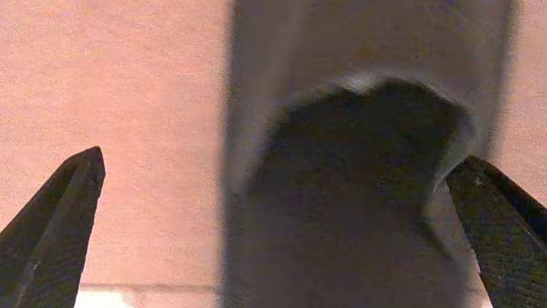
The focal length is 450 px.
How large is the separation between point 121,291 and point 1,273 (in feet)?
0.34

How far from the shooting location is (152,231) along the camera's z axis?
0.18 meters

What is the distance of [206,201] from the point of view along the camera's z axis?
0.610 feet

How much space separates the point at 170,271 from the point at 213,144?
56mm

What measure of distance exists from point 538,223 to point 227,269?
114 millimetres

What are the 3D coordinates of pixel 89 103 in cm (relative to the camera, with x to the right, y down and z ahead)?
(-8.5, -2.3, 20.2)

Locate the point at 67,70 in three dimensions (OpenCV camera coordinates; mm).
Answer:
(-97, -39, 205)

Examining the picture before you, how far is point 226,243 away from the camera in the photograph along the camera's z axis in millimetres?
181

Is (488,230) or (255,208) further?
(255,208)

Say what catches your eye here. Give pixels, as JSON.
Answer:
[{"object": "slippers", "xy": [353, 203]}]

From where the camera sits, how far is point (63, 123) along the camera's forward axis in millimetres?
200

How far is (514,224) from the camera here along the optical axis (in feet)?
0.33

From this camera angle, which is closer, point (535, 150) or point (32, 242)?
point (32, 242)

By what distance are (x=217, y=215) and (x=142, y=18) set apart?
99 mm

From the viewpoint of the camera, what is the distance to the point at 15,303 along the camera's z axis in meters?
0.07

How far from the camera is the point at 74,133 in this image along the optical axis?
0.651ft

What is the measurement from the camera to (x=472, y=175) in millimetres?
115
